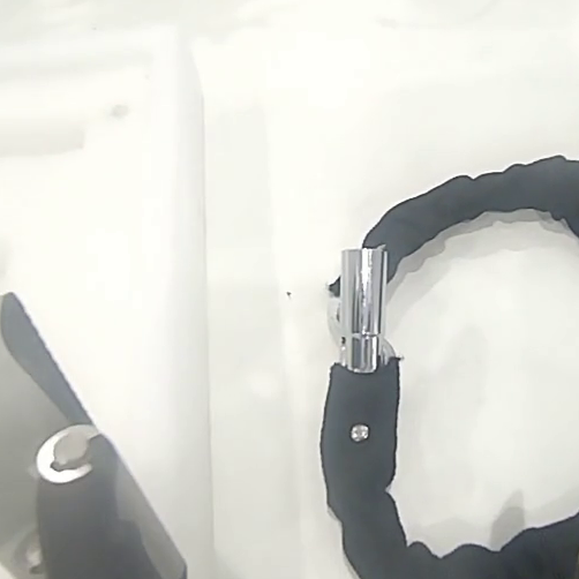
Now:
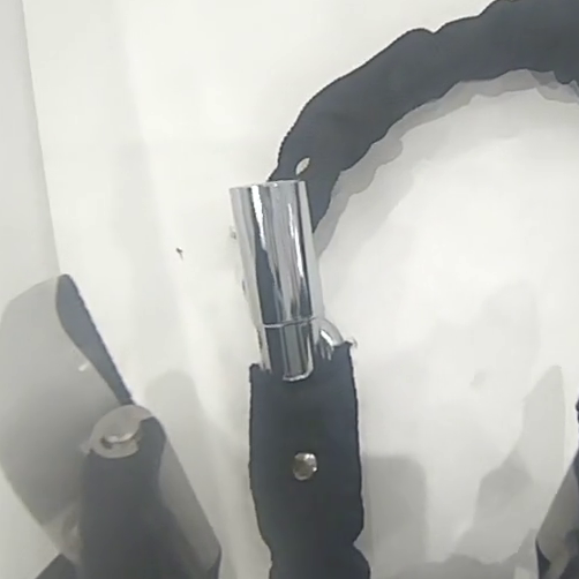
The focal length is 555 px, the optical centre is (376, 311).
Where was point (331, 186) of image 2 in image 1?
[396, 264]
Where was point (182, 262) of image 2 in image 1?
[289, 300]
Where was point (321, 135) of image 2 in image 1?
[394, 231]
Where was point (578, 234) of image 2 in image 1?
[558, 317]
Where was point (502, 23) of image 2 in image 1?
[517, 178]
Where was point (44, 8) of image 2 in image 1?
[218, 130]
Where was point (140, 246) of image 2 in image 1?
[262, 286]
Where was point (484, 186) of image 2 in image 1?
[497, 278]
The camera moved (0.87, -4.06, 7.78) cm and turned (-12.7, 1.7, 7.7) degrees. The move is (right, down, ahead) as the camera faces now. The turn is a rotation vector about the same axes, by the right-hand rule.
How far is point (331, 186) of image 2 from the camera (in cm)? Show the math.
In image 1: (396, 264)
Lens distortion: small
With the camera's turn undone = (396, 264) rotated by (12.7, -1.7, -7.7) degrees = (365, 135)
Disparity in y = 135 − 186 = -51 px
Pixels from centre = 135 − 311 = -176 px
Depth = (focal length × move down − pixels from centre × move ahead) / disparity = (555 × (-4.06) − (-176) × 7.78) / (-51) = (-2253.3 − (-1369.28)) / (-51) = -884.02 / (-51) = 17.3 cm
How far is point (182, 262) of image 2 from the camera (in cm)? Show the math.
In image 1: (289, 300)
Lens distortion: small
With the camera's turn undone = (289, 300) rotated by (12.7, -1.7, -7.7) degrees = (260, 188)
Disparity in x = 260 − 182 = 78 px
Pixels from centre = 260 − 376 = -116 px
Depth = (focal length × move right − pixels from centre × move ahead) / disparity = (555 × 0.87 − (-116) × 7.78) / 78 = (482.85 − (-902.48)) / 78 = 1385.33 / 78 = 17.8 cm
